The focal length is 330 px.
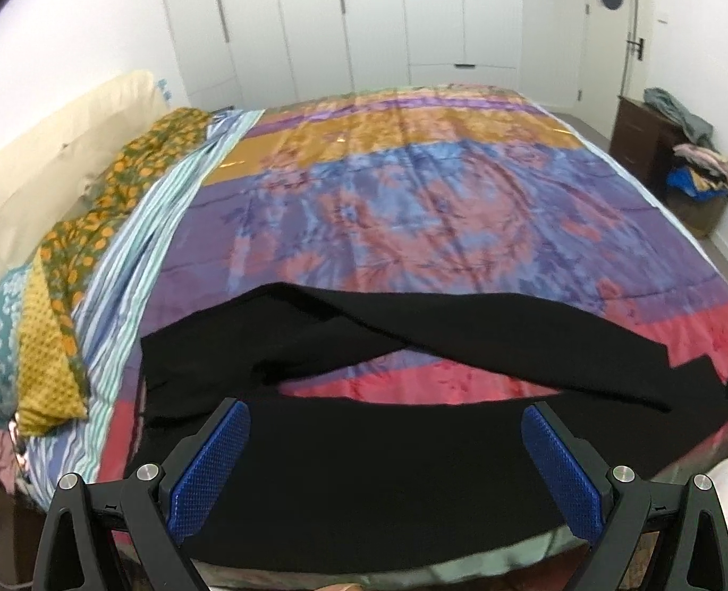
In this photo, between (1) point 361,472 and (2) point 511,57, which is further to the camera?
(2) point 511,57

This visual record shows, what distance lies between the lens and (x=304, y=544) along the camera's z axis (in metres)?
0.28

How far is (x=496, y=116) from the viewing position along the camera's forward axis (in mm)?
1012

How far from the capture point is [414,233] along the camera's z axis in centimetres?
60.3

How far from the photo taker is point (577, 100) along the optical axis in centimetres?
222.3

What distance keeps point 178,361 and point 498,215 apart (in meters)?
0.64

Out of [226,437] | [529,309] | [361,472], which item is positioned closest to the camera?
[226,437]

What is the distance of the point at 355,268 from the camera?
1.858 ft

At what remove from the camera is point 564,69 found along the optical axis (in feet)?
6.58

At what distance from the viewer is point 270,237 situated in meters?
0.66

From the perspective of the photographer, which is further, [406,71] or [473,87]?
[406,71]

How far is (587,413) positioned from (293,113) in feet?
4.80

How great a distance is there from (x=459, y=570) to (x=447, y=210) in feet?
2.00

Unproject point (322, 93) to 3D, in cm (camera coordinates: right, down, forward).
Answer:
(-29.8, -137.5, 193.3)

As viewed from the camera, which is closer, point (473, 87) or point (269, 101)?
point (473, 87)

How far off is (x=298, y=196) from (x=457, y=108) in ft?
2.56

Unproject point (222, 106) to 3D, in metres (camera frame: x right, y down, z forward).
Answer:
(-1.020, -1.348, 1.913)

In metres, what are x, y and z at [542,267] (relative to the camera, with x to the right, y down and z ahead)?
(0.305, -0.050, 0.507)

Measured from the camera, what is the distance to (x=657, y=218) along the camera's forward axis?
55.0 centimetres

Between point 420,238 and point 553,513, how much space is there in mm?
491

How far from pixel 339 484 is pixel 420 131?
96.9 cm

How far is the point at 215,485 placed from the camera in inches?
3.03

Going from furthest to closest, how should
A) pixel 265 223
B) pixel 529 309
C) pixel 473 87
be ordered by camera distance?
pixel 473 87, pixel 265 223, pixel 529 309
